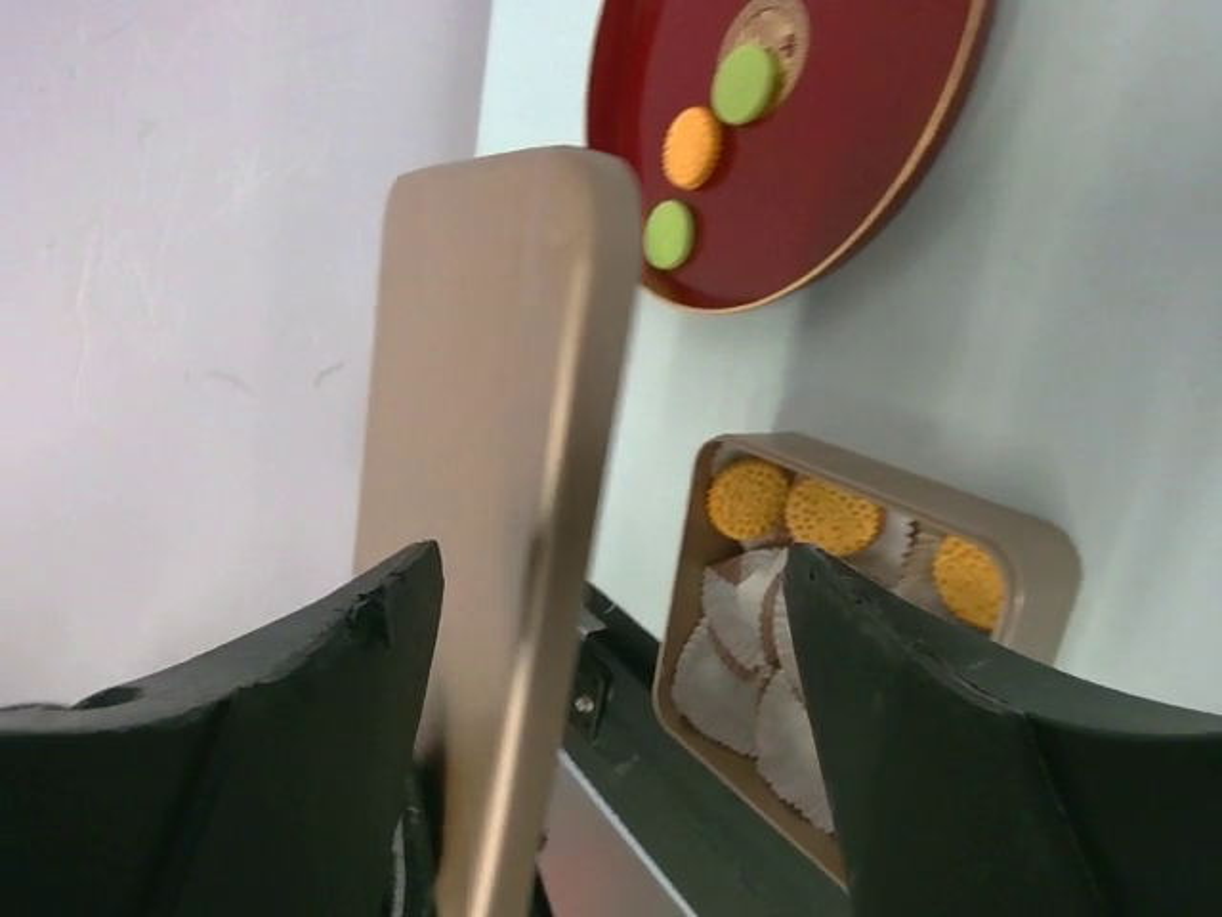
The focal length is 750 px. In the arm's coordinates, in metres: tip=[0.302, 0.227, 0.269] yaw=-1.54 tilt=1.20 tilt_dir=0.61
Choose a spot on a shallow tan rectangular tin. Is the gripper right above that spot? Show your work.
Shallow tan rectangular tin: pixel (1037, 558)
Spot straight below the gripper: (613, 547)
Gap right in the picture ≈ -0.018 m (as if seen from straight overhead; perspective puts the point's pixel right of the landing spot)
Gap up in the picture ≈ -0.019 m
Picture right, in the arm's axes = (cos(yaw), sin(yaw)) = (cos(-1.54), sin(-1.54)) = (0.031, -1.000)
Picture up, in the arm's axes = (-sin(yaw), cos(yaw)) = (1.000, 0.031)
Move = gap right × picture right + gap up × picture up = -0.018 × (0.031, -1.000) + (-0.019) × (1.000, 0.031) = (-0.020, 0.017) m
New position = tip + move = (0.302, 0.227) + (-0.020, 0.017) = (0.282, 0.244) m
Length of the move = √((-0.020)² + 0.017²) = 0.026 m
Lined up (within 0.02 m)? 0.026 ≥ 0.02, so no
